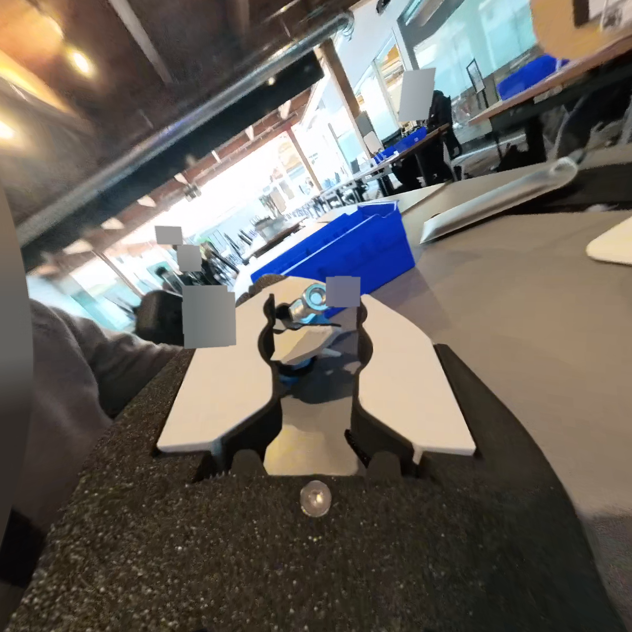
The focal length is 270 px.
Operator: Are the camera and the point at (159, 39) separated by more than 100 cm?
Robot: Yes
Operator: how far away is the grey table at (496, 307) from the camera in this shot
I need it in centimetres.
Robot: 24.9 cm
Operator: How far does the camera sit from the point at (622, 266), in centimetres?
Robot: 21.0 cm
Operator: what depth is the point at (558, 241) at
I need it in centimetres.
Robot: 27.6 cm
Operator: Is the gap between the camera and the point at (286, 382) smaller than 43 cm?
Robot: Yes
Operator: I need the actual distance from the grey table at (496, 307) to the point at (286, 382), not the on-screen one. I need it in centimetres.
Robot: 23.0 cm
